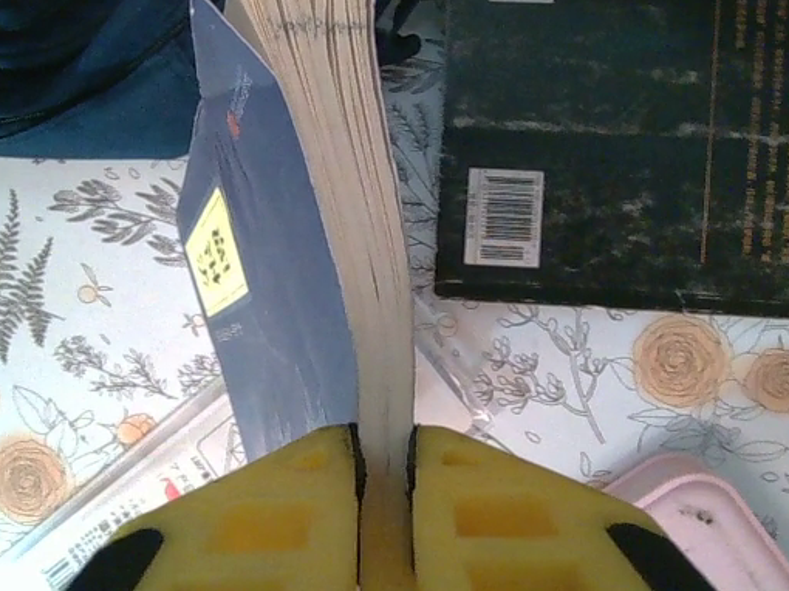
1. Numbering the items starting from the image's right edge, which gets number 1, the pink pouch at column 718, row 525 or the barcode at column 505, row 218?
The pink pouch
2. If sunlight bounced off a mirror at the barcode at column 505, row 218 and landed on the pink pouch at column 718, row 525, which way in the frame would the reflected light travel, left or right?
Right
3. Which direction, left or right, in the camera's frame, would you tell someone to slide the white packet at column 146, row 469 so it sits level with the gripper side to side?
Right
